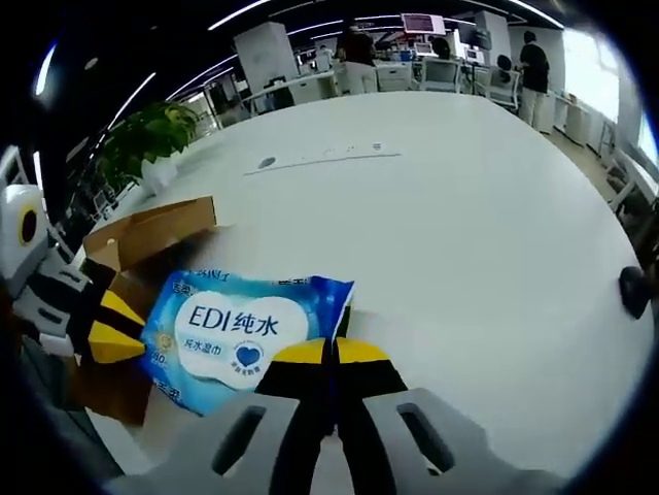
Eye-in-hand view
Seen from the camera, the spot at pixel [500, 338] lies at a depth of 11.5 centimeters.
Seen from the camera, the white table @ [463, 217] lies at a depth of 20.0 centimeters.
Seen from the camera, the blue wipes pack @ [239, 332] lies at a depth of 13.0 centimeters.
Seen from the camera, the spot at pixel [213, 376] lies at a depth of 10.8 centimeters.
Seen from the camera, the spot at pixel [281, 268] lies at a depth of 20.9 centimeters.
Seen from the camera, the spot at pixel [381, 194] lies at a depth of 25.1 centimeters.
